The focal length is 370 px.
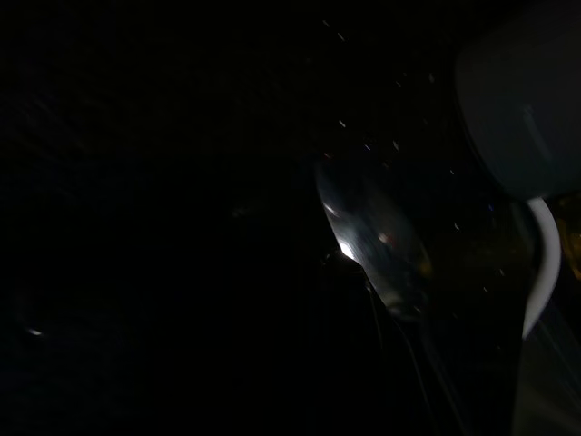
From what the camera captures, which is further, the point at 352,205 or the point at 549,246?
the point at 549,246

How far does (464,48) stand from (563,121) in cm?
8.3

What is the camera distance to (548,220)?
0.863 ft

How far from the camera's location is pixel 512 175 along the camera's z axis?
0.215 m

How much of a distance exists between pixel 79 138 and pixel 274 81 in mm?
74

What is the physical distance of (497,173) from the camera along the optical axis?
0.219 m

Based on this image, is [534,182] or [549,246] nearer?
[534,182]

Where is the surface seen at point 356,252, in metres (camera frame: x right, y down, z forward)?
(0.017, 0.010, 0.103)

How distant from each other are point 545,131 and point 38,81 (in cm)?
22.0

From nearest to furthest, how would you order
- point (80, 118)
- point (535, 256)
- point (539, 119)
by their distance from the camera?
point (80, 118) → point (539, 119) → point (535, 256)

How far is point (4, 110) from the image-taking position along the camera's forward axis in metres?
0.086

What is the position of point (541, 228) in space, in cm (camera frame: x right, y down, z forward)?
(17.9, 0.8, 26.6)

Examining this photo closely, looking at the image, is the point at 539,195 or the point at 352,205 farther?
the point at 539,195

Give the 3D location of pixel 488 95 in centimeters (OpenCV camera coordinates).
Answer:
(11.3, -7.1, 21.4)

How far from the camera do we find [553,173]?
201 millimetres

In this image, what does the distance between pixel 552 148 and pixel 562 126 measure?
1.2 cm

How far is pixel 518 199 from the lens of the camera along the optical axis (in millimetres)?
233

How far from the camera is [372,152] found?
0.171m

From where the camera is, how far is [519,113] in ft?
0.654

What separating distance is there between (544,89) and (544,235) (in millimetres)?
123

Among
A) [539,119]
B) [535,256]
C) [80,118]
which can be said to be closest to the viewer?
[80,118]

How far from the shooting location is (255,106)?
0.441 feet
